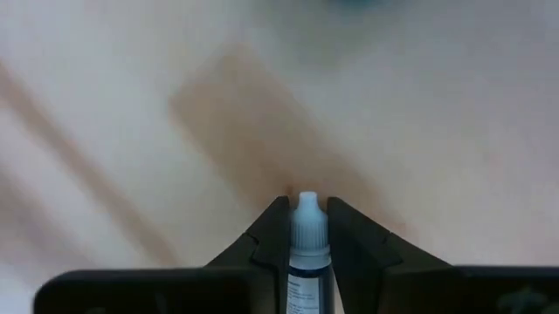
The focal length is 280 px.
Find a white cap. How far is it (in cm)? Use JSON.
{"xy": [309, 219], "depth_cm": 9.8}
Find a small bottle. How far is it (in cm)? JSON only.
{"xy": [309, 278], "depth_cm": 9.5}
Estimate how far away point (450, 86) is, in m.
0.11
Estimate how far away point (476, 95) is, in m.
0.11
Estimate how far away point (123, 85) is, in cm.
10.7
